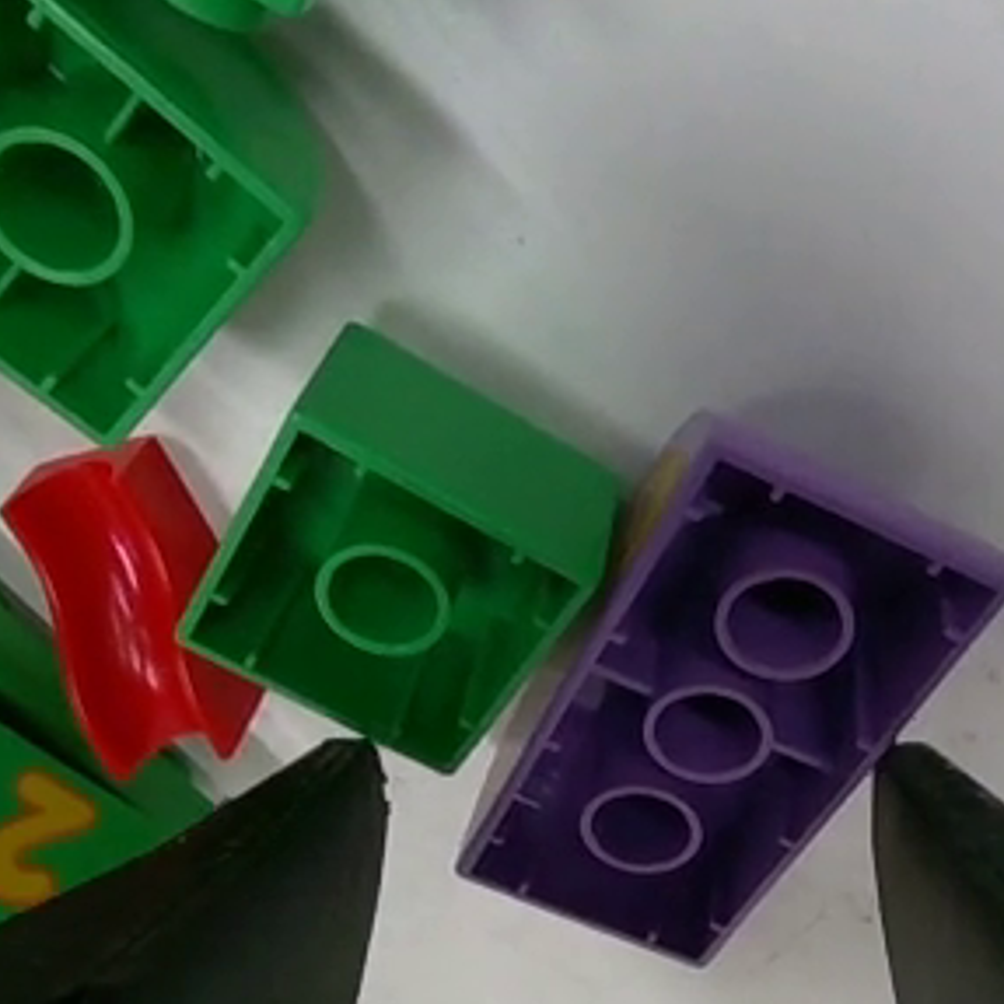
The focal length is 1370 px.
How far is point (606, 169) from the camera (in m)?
0.12
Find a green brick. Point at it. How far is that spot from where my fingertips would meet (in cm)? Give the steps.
Where the fingertips would meet: at (617, 774), depth ~ 14.9 cm
Green brick: at (418, 550), depth ~ 12.8 cm
Forward = object depth - fingertip depth = 12.8 - 14.9 = -2.1 cm
Right of the fingertips ~ -1.8 cm
Down from the fingertips ~ -2.3 cm
Distance = sqrt(forward**2 + right**2 + down**2) = sqrt((-2.1)**2 + (-1.8)**2 + (-2.3)**2) = 3.6 cm
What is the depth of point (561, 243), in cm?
13.0
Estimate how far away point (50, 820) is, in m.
0.15
